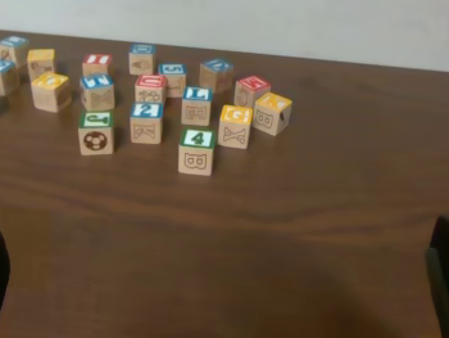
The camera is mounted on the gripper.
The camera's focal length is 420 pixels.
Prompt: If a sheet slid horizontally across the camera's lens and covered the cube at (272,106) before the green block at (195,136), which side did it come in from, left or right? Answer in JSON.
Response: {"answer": "right"}

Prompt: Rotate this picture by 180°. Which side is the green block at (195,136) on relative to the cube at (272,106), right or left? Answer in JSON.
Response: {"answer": "right"}

